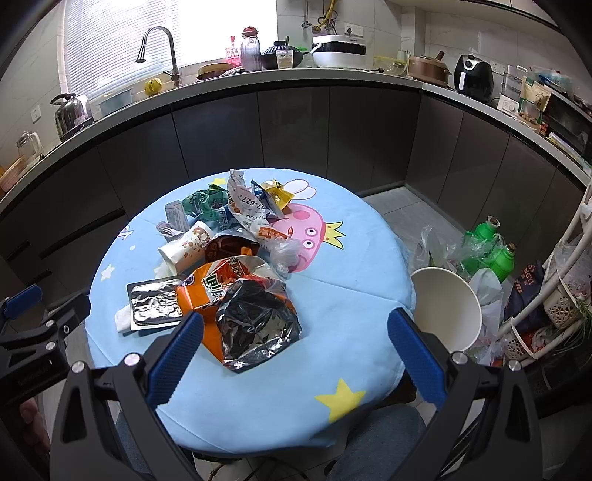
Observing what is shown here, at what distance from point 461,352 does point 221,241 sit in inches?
11.60

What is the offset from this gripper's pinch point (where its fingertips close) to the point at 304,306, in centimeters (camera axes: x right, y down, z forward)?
(0.8, 3.8, 14.7)

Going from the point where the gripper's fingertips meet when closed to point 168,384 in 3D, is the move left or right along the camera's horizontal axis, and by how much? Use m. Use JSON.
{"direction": "left", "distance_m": 0.051}

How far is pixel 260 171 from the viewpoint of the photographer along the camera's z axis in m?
0.526

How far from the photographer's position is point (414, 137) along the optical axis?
123.0cm

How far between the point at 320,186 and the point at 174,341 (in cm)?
43.3

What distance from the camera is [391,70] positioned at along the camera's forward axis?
126.2 centimetres

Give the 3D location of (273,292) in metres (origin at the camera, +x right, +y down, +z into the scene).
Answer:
(-0.023, 0.046, 0.221)

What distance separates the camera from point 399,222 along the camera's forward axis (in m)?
1.235

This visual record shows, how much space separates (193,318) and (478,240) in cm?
101.8

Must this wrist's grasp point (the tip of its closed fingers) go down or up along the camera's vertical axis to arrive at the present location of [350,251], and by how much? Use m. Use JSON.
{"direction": "up", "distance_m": 0.029}

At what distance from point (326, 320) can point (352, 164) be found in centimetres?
110.9

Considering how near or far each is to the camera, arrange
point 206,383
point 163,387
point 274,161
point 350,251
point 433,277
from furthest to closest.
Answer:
point 274,161
point 433,277
point 350,251
point 206,383
point 163,387

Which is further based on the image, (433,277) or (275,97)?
(275,97)

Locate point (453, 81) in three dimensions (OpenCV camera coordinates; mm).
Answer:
(1051, -1108, 942)

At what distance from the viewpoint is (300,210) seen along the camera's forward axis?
41.2 cm

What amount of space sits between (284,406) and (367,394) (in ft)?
0.294

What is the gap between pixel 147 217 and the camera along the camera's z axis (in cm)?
42.5

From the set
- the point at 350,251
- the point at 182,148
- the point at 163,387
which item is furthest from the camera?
the point at 182,148

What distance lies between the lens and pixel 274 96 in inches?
30.32

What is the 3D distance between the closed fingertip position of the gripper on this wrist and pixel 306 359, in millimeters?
132

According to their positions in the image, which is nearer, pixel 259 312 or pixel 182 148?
pixel 259 312

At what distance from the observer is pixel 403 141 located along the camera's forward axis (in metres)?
1.226

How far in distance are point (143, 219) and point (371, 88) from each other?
1.128m

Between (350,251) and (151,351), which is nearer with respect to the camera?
(151,351)

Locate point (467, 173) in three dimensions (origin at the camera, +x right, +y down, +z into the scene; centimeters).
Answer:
(96.3, -41.2, 97.5)

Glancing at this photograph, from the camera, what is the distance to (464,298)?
388mm
